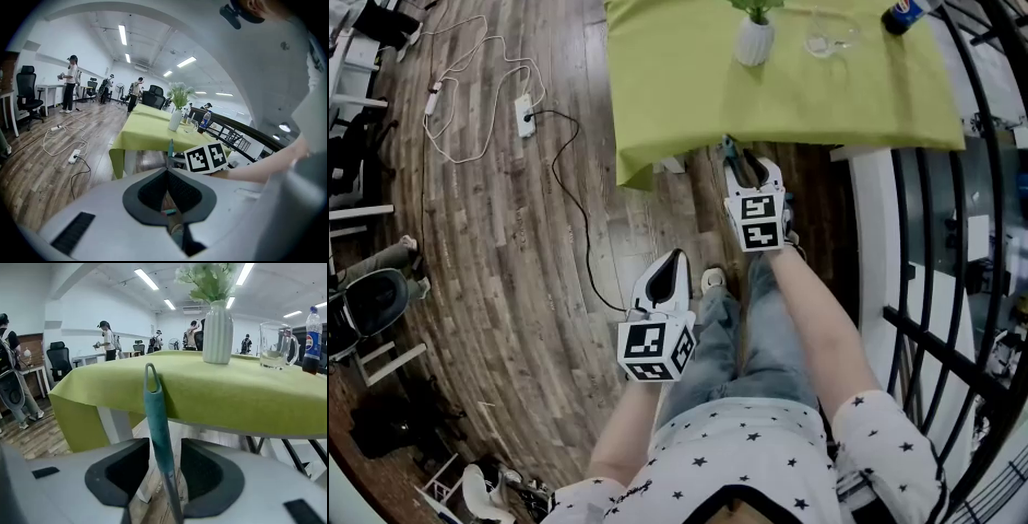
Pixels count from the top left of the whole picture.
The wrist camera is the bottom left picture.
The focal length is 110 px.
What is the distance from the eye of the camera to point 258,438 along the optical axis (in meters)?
0.74

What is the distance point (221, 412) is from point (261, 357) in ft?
0.77

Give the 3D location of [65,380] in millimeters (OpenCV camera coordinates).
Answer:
(-188, -21, 166)

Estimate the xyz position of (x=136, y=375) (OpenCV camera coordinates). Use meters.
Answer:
(-0.030, -0.020, 0.116)

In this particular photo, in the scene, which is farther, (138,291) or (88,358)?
(138,291)

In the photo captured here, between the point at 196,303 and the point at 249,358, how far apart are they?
19.320 ft

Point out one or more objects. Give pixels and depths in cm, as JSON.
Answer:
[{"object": "broom handle", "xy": [159, 414], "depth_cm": 10.5}]

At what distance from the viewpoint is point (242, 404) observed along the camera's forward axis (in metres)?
0.08

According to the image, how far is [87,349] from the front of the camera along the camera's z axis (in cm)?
255.7

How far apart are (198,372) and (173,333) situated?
20.146ft

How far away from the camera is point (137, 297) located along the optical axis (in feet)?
11.57

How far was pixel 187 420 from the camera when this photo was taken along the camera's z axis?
3.93 inches

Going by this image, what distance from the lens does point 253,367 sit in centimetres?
16.3

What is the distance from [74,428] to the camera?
7.46 inches

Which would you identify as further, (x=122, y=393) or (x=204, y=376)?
(x=122, y=393)

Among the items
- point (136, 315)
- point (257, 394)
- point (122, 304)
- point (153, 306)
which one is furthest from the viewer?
point (153, 306)

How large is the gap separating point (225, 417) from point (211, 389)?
28 millimetres

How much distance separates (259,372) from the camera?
12.5 cm
